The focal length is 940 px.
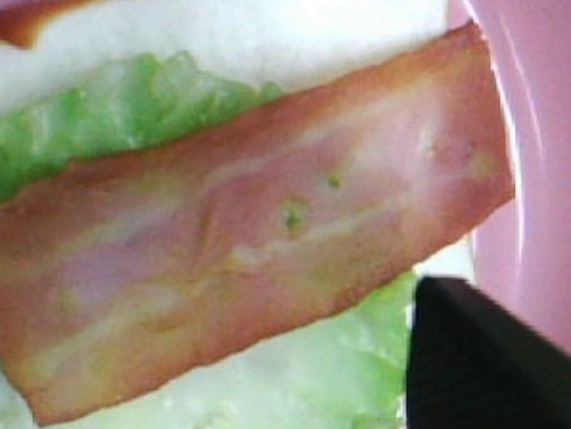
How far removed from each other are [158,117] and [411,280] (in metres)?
0.068

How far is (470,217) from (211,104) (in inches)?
2.69

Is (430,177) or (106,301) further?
(430,177)

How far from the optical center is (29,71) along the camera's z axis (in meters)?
0.162

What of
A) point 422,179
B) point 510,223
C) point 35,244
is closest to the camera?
point 35,244

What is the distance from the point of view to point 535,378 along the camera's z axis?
97mm

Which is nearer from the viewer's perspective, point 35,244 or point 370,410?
point 35,244

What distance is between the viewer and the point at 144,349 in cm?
17.2

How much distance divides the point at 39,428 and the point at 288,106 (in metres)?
0.074

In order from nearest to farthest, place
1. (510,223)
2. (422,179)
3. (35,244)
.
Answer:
(35,244) < (422,179) < (510,223)

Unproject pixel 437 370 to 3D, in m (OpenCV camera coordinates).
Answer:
(0.017, 0.018, 0.116)

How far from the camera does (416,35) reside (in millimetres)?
205

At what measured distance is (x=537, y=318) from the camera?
24.6 cm

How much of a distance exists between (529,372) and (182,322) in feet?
0.283

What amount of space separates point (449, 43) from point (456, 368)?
0.360ft

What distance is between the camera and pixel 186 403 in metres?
0.185

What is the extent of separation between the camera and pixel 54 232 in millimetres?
157

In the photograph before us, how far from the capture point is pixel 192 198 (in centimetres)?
16.7

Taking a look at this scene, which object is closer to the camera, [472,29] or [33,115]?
[33,115]

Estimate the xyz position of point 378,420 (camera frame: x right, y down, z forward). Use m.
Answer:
(0.019, 0.042, 0.208)

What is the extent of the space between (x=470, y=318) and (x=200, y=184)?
0.070 metres

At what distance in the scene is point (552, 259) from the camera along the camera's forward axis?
0.244 metres

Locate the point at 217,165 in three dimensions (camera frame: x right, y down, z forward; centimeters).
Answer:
(-1.2, -0.9, 16.9)
